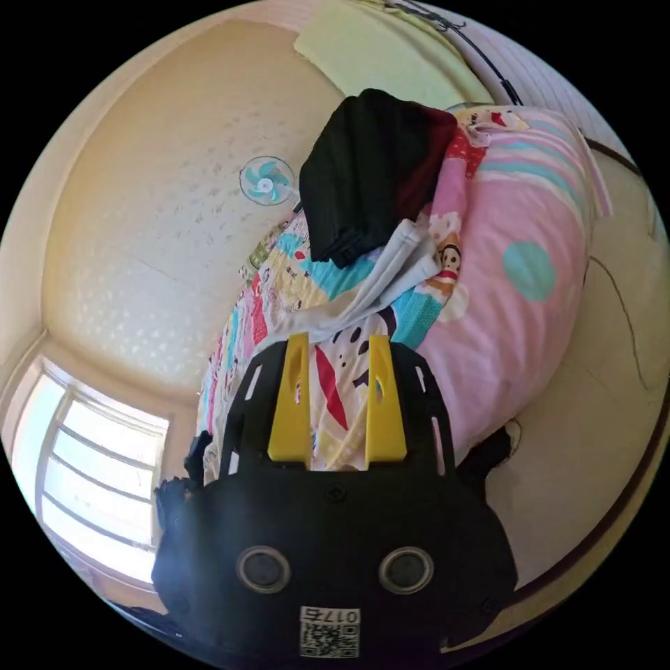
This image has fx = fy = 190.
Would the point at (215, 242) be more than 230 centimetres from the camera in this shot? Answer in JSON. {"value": false}
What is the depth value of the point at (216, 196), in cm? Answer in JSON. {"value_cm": 113}
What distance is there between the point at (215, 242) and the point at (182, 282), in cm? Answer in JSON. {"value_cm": 46}
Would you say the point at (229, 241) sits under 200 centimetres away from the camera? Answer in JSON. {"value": true}
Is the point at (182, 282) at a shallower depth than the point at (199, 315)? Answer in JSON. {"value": true}
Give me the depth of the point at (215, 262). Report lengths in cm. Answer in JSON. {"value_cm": 141}
